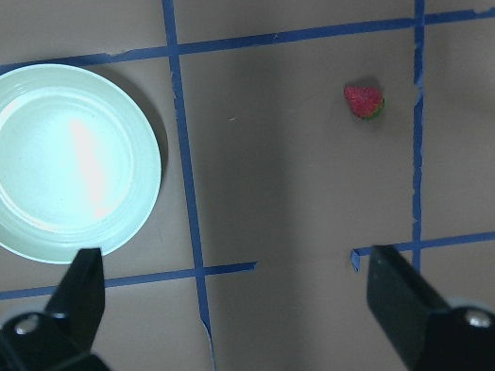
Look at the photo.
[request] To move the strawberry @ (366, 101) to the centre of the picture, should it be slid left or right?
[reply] left
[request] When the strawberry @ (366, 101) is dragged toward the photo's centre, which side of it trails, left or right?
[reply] right
